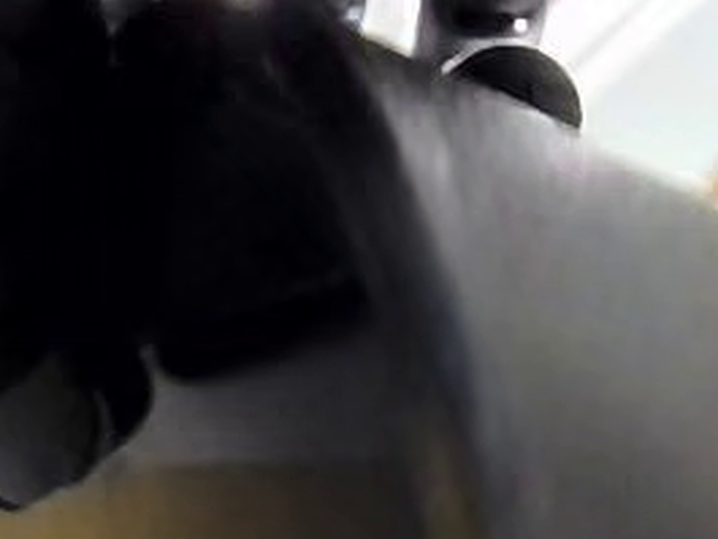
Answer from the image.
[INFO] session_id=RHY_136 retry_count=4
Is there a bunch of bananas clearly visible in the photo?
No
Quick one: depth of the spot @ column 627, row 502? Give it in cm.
7.2 cm
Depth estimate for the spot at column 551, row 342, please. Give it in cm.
7.6 cm
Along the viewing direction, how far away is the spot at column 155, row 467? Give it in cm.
8.6 cm
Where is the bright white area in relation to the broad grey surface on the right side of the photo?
The bright white area is above the broad grey surface.
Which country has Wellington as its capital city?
New Zealand
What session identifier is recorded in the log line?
The recorded session identifier is RHY_136.
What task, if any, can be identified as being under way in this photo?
Unclear; the view is too blurred
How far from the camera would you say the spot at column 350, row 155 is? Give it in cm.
7.4 cm
